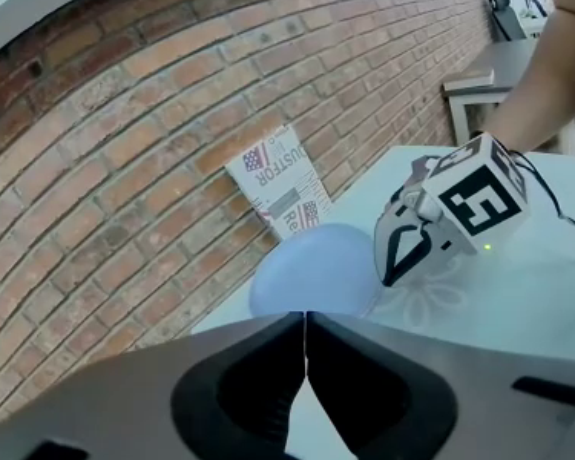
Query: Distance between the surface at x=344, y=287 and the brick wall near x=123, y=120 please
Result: 50.7 centimeters
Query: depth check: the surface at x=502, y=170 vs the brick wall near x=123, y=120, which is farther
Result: the brick wall near x=123, y=120
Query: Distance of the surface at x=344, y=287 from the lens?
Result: 39.9 centimeters
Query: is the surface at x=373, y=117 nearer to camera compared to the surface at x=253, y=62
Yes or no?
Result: no
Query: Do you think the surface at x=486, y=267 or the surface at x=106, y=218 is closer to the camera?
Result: the surface at x=486, y=267
